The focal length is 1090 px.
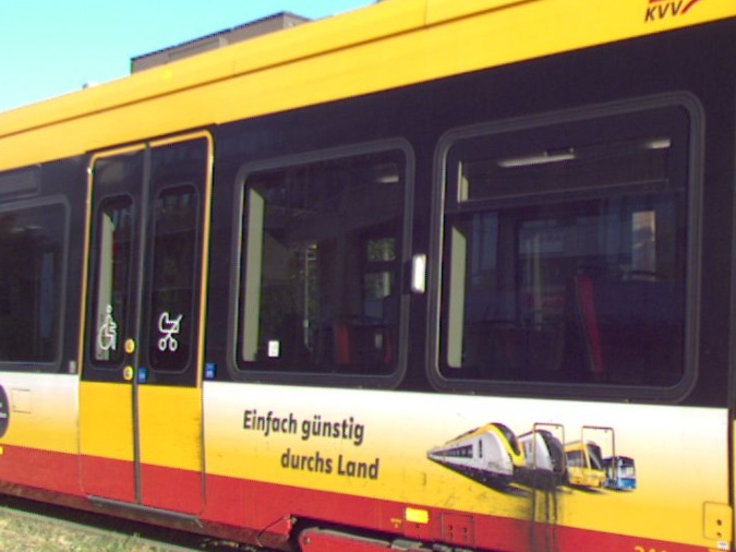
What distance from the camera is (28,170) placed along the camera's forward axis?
8.74 metres

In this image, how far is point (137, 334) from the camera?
7387 mm

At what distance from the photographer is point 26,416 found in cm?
852

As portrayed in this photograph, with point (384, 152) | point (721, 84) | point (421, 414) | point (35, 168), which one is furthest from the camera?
point (35, 168)

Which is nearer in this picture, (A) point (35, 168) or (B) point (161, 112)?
(B) point (161, 112)

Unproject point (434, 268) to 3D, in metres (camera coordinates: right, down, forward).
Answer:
(0.33, -0.03, 5.27)

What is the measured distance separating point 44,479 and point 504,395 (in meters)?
4.49

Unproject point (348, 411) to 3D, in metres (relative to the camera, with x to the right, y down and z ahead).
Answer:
(-0.09, 0.70, 5.78)

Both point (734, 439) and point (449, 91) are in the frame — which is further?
point (449, 91)

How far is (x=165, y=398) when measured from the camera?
7.08 meters

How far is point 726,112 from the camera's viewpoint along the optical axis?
4.25 meters

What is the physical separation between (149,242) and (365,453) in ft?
8.21

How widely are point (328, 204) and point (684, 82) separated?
4.38m

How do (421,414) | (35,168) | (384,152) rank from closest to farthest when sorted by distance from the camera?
(421,414) < (384,152) < (35,168)

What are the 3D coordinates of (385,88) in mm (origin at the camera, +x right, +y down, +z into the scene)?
(100, -960, 5830)

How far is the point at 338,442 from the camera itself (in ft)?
19.1

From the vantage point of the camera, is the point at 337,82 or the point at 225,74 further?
the point at 225,74

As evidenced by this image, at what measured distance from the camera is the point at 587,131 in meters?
4.74

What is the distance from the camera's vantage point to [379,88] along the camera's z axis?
585 cm

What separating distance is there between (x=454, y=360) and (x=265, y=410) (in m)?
1.44

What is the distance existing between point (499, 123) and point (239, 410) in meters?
2.43

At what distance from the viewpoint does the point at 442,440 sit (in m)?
5.26

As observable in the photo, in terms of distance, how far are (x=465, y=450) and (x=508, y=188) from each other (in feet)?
3.98
